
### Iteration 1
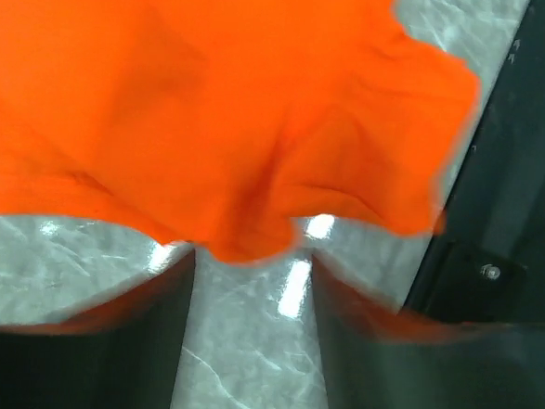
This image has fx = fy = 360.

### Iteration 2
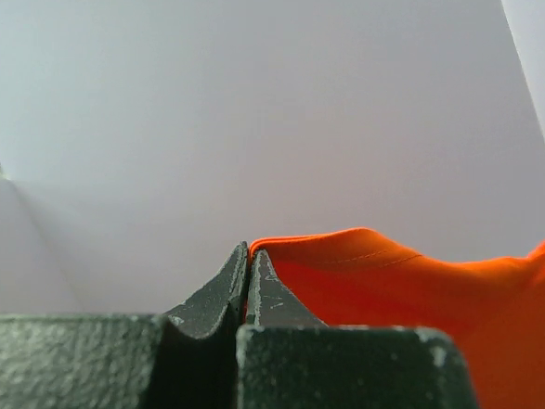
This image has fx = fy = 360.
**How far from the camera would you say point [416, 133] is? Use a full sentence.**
Seen from the camera, point [416, 133] lies at a depth of 0.879 m.

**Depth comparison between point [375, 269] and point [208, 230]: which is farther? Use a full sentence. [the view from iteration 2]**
Of the pair point [375, 269] and point [208, 230], the one farther out is point [208, 230].

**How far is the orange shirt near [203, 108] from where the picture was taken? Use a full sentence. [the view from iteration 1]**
The orange shirt near [203, 108] appears at a camera distance of 0.261 m.

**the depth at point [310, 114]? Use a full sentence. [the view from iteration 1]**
Relative to the camera, point [310, 114] sits at a depth of 0.274 m.

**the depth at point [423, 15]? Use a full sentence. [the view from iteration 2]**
The distance from the camera to point [423, 15] is 0.857 m.

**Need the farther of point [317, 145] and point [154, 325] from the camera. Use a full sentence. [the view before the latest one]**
Comparing point [154, 325] and point [317, 145], the more distant object is point [317, 145].

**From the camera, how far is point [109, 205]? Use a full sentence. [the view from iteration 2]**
Judging by eye, point [109, 205] is 0.807 m from the camera.

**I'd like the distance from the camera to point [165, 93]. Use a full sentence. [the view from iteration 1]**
The range from the camera to point [165, 93] is 0.257 m.

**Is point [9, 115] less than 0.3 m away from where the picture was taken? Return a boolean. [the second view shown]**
false

